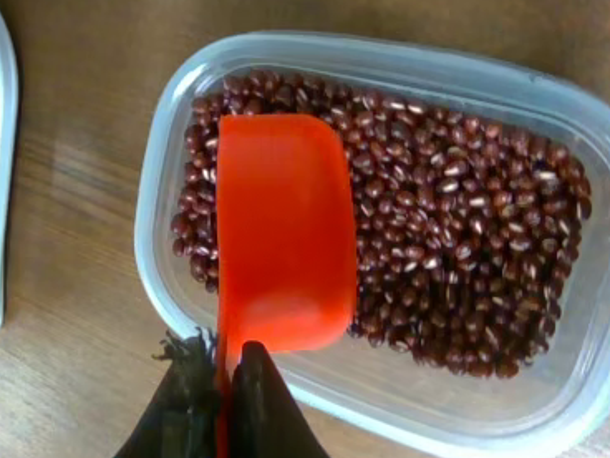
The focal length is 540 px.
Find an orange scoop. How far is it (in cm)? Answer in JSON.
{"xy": [282, 185], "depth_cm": 10.6}
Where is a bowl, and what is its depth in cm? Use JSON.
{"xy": [496, 422], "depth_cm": 16.2}
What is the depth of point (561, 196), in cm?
18.0
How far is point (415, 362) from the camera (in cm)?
20.3
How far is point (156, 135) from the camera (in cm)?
19.8
